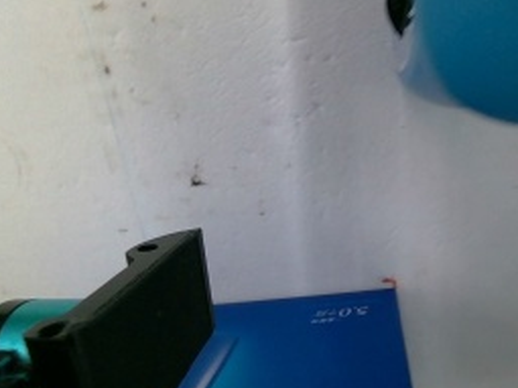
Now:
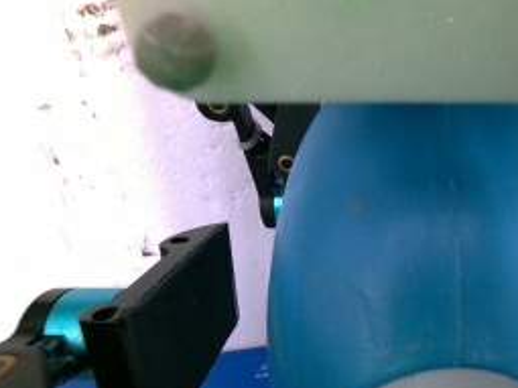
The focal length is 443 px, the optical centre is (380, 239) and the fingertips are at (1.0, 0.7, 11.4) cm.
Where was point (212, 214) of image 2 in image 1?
[272, 140]
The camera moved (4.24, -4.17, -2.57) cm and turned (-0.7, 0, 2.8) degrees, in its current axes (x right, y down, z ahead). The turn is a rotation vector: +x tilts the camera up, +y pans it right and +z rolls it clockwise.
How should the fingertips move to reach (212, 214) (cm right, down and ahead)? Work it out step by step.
In image 1: (272, 140)
Lens distortion: small
With the camera's turn undone = (272, 140) rotated by (0.7, 0, -2.8) degrees = (267, 140)
Disparity in y = 140 - 214 = -74 px
Pixels from centre = 140 - 239 = -99 px
Depth = (focal length * move down - pixels from centre * move ahead) / disparity = (443 * (-4.17) - (-99) * (-2.57)) / (-74) = (-1847.31 - 254.43) / (-74) = -2101.74 / (-74) = 28.4 cm
Right of the camera = (x - centre x) * depth / focal length = (212 - 380) * 28.4 / 443 = -10.8 cm
Down from the camera = (y - centre y) * depth / focal length = (214 - 239) * 28.4 / 443 = -1.6 cm
From the fingertips = (right, down, depth) - fingertips = (-10.8, -1.6, 28.4) - (1.0, 0.7, 11.4) = (-11.8, -2.3, 17.0) cm
Would the fingertips close on that exact spot? no
